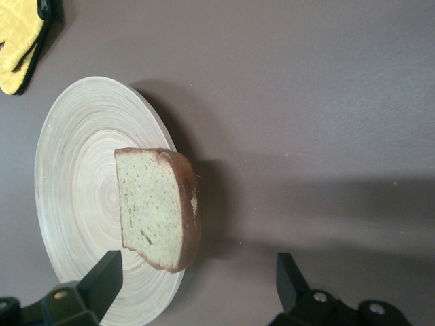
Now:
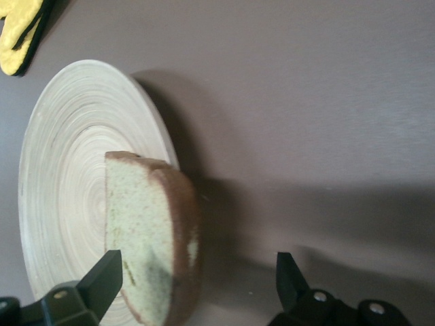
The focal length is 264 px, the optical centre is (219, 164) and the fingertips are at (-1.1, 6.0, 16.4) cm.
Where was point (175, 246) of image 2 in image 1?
[182, 202]
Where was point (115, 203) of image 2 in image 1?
[128, 188]
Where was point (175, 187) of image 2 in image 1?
[177, 162]
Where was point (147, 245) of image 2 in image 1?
[159, 209]
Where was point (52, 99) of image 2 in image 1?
[61, 111]
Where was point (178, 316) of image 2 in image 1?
[189, 252]
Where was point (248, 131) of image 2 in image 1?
[226, 121]
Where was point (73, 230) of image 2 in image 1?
[88, 221]
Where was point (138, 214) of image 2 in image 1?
[150, 188]
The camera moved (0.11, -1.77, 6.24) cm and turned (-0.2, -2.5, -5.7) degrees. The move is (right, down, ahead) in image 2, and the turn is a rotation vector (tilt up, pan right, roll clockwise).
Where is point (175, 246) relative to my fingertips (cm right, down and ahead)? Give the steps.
Match in image 1: (182, 202)
Lens distortion: small
Corrected for the turn = (182, 202) rotated by (0.2, 2.5, 5.7) degrees = (190, 198)
Shift in y = 198 - 246 = -48 px
Pixels from centre = 198 - 164 = 34 px
Depth = (focal length * move down - pixels from centre * move ahead) / shift = (264 * (-1.77) - 34 * 6.24) / (-48) = (-467.28 - 212.16) / (-48) = -679.44 / (-48) = 14.2 cm
Right of the camera = (x - centre x) * depth / focal length = (175 - 219) * 14.2 / 264 = -2.4 cm
Down from the camera = (y - centre y) * depth / focal length = (246 - 164) * 14.2 / 264 = 4.4 cm
From the fingertips = (right, down, depth) - fingertips = (-2.4, 4.4, 14.2) - (-1.1, 6.0, 16.4) = (-1.3, -1.6, -2.2) cm
Between the fingers? maybe
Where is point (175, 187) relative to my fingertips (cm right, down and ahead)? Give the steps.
Match in image 1: (177, 162)
Lens distortion: small
Corrected for the turn = (177, 162) rotated by (0.2, 2.5, 5.7) degrees = (189, 158)
Shift in y = 158 - 187 = -29 px
Pixels from centre = 158 - 164 = -6 px
Depth = (focal length * move down - pixels from centre * move ahead) / shift = (264 * (-1.77) - (-6) * 6.24) / (-29) = (-467.28 - (-37.44)) / (-29) = -429.84 / (-29) = 14.8 cm
Right of the camera = (x - centre x) * depth / focal length = (175 - 219) * 14.8 / 264 = -2.5 cm
Down from the camera = (y - centre y) * depth / focal length = (187 - 164) * 14.8 / 264 = 1.3 cm
From the fingertips = (right, down, depth) - fingertips = (-2.5, 1.3, 14.8) - (-1.1, 6.0, 16.4) = (-1.4, -4.7, -1.6) cm
Between the fingers? no
